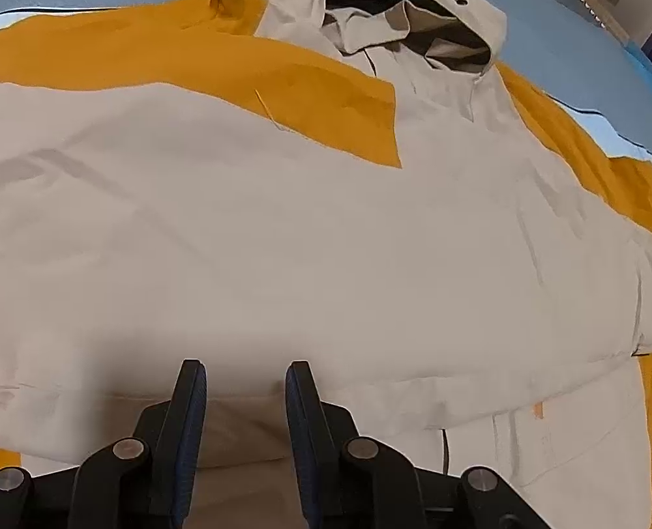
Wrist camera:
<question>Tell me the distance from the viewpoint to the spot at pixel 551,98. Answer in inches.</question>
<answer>16 in</answer>
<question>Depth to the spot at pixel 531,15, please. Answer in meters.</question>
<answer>0.53 m</answer>
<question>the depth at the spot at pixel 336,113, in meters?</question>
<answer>0.21 m</answer>
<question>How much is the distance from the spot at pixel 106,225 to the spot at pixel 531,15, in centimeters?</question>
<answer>73 cm</answer>
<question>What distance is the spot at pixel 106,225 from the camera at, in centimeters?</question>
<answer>14 cm</answer>
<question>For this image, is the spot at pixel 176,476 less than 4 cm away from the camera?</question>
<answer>no</answer>
